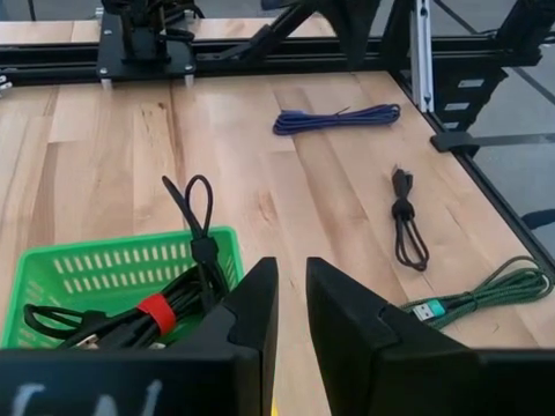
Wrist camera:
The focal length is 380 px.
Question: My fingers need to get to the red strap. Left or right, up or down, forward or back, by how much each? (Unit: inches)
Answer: left 3.2 inches, down 3.7 inches, forward 4.8 inches

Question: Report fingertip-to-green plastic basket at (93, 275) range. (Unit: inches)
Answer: 9.0 inches

